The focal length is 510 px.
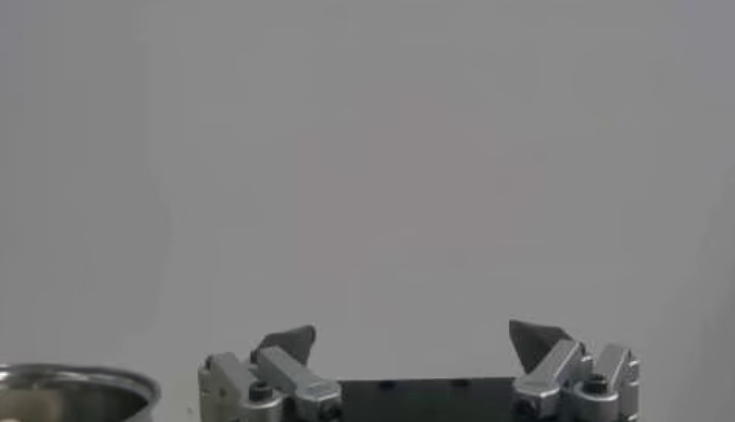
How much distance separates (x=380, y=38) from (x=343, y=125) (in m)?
0.10

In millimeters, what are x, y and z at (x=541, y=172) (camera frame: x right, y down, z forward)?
(177, -39, 511)

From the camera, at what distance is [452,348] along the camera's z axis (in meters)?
0.52

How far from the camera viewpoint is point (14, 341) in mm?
638

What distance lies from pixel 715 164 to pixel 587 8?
0.20m

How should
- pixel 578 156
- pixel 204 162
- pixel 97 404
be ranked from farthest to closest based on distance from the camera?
pixel 204 162
pixel 578 156
pixel 97 404

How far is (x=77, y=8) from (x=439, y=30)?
42.9 cm

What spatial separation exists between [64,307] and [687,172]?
70.4 cm

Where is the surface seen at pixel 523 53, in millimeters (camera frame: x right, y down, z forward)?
(161, -161, 518)

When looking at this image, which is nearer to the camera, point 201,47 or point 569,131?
point 569,131

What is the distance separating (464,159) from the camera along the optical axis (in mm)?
526

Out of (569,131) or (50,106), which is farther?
(50,106)

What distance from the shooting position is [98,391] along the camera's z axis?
389mm

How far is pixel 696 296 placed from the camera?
1.576 feet

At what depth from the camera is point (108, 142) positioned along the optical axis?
613mm

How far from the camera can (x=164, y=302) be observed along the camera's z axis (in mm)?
596

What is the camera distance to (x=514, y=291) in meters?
0.51

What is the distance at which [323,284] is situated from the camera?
55.5 centimetres

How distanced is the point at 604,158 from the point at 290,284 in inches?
13.91

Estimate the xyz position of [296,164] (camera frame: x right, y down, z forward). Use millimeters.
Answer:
(-75, -50, 564)

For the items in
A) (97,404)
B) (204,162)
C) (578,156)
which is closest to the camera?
(97,404)

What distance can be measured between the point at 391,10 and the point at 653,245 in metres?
0.36

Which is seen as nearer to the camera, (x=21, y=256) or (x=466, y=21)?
(x=466, y=21)
